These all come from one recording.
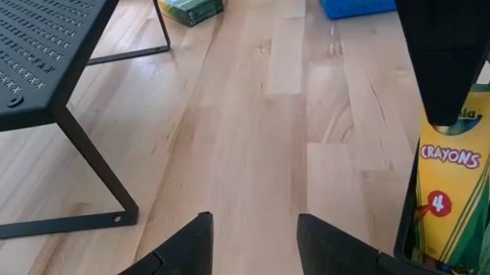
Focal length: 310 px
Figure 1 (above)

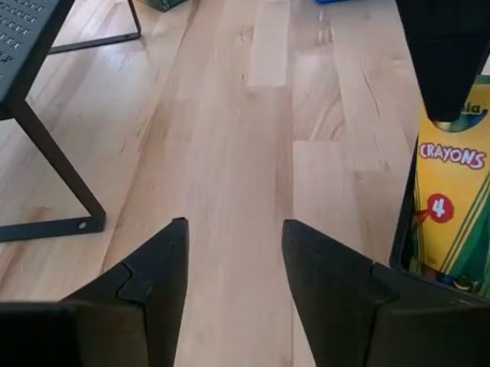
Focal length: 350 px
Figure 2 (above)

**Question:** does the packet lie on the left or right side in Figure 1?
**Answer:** right

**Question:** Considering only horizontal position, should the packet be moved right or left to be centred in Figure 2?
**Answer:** left

